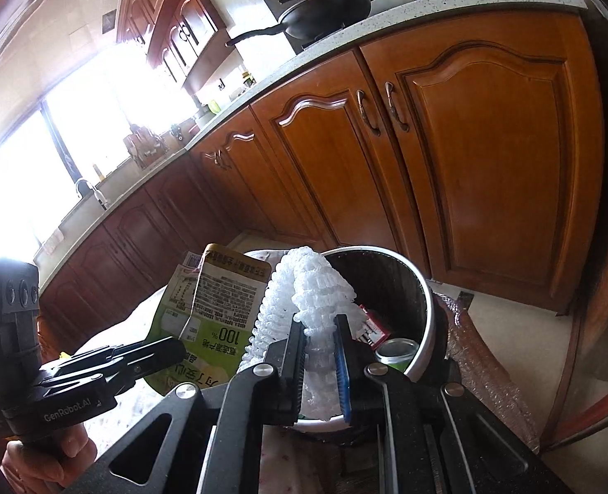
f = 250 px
Input: What's the distance to the bin at (428, 314) from the camera position? (in mm) Roughly is fine.
Output: 175
Input: Tell me which of the surface at (320, 128) and the red carton sits nearer to the lens.
Output: red carton
Input: Point to the pouch, then give the depth in mm.
Output: (212, 306), 173 mm
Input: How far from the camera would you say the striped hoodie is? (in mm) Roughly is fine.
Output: not in the image
